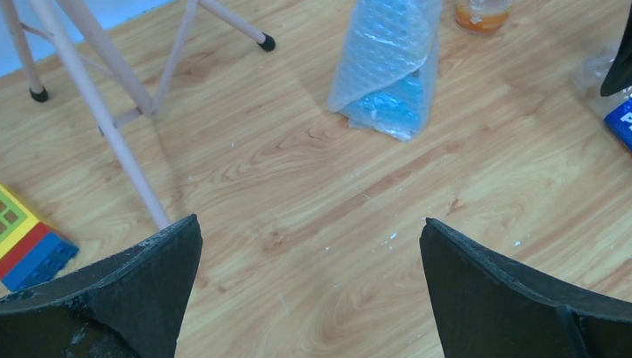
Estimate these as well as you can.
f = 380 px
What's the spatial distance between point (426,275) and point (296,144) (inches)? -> 13 inches.
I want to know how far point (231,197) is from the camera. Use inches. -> 17 inches.
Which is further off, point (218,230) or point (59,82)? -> Point (59,82).
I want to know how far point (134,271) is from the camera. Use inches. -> 4 inches.
